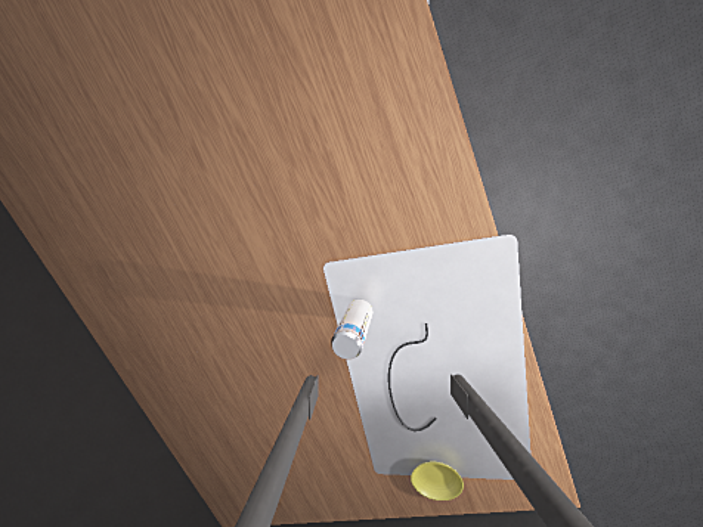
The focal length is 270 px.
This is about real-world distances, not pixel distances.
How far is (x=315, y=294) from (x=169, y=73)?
1.646 feet

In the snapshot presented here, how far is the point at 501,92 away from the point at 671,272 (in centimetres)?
90.2

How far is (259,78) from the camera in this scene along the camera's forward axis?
1.590 ft

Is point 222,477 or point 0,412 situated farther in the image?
point 222,477

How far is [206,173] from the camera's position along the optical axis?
1.839 feet

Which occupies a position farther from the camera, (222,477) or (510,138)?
(510,138)

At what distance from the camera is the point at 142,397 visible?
0.816m

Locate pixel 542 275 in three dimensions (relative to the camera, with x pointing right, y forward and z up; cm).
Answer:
(76.1, 107.5, -4.6)

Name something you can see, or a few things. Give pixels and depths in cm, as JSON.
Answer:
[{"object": "bowl", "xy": [437, 481], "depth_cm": 66.7}, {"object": "can", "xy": [352, 329], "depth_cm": 45.6}]

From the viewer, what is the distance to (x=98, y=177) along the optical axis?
2.033 ft

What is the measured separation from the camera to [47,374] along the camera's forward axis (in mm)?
680

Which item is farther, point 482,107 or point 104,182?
point 482,107

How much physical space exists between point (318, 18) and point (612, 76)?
0.998m

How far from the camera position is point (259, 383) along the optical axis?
701 mm

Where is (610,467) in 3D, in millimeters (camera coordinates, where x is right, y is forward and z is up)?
(1208, 1260, -949)

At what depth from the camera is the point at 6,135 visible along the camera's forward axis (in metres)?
0.638

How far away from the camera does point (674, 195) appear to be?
2.979 feet

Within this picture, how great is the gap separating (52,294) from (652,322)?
197.2 centimetres
